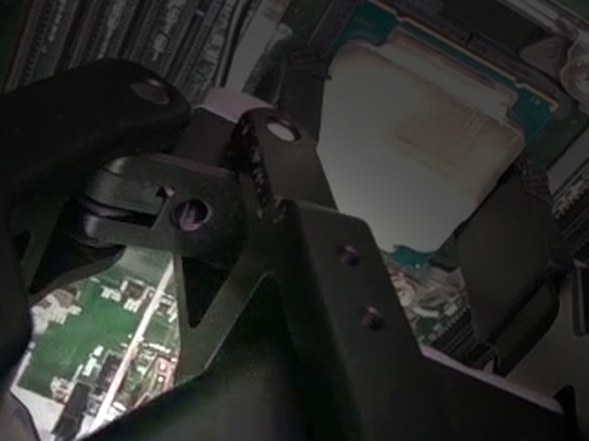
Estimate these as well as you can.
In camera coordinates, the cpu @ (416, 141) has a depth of 14.2 cm.
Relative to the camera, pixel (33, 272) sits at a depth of 9.2 cm.
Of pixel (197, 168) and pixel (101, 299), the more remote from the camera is pixel (101, 299).
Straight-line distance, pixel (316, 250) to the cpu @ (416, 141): 6.6 cm.
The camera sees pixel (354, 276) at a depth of 8.1 cm.
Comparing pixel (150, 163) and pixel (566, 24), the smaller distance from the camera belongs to pixel (150, 163).
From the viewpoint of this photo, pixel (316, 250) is 8.2 cm away.
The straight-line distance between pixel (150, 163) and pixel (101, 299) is 11.5 cm.
